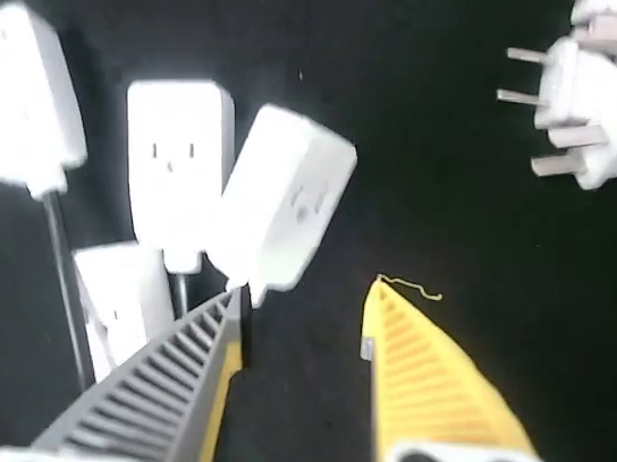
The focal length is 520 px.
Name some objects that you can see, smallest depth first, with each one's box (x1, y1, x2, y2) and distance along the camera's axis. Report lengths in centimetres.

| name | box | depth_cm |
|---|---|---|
| white power plug | [128, 80, 234, 274] | 15.4 |
| white power outlet | [74, 242, 175, 382] | 15.6 |

